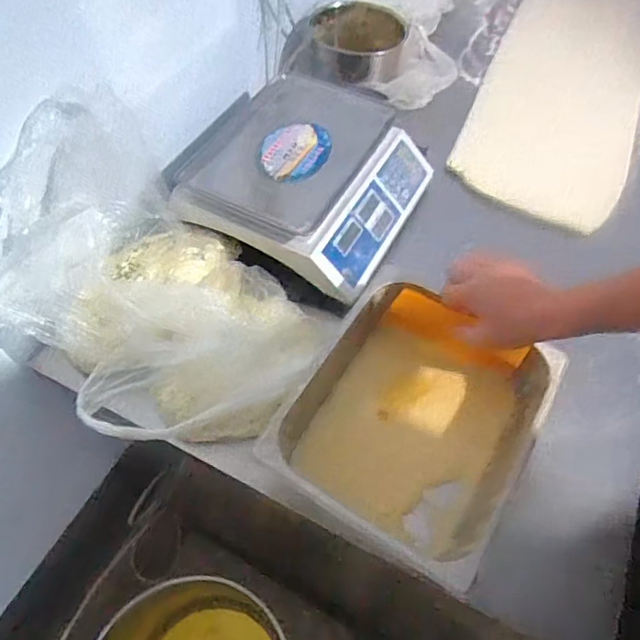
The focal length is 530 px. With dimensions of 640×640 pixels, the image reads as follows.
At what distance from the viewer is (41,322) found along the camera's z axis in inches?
25.81

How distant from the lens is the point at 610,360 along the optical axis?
792 millimetres

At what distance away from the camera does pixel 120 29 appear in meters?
0.953

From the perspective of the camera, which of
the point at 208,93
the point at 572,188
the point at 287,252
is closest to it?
the point at 287,252

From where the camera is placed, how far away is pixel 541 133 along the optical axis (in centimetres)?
138.9

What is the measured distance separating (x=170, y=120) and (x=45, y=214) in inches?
19.54

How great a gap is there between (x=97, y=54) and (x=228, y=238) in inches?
18.88

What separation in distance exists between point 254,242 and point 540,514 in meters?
0.549

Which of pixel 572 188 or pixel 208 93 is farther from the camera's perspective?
pixel 572 188

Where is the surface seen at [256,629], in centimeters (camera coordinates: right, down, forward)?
(-15.0, 73.7, 125.5)

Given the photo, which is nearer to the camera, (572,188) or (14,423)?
(14,423)

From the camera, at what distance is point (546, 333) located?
583 millimetres

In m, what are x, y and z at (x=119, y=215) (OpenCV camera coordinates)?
(-0.279, -0.145, 0.733)

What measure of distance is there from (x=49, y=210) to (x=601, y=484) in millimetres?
808

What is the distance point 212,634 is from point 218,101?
1203 mm

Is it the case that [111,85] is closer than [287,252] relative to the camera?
No

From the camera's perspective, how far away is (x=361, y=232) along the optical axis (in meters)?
0.822

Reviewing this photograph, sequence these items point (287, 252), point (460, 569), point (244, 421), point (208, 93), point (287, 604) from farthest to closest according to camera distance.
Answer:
point (287, 604) > point (208, 93) > point (287, 252) > point (244, 421) > point (460, 569)

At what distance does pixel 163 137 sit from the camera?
1.082m

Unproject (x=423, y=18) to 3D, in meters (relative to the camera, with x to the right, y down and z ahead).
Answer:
(0.287, -0.838, 1.464)

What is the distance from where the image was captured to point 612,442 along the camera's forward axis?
746 mm

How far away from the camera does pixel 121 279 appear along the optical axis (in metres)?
0.756

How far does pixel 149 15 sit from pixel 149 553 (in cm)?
122.9
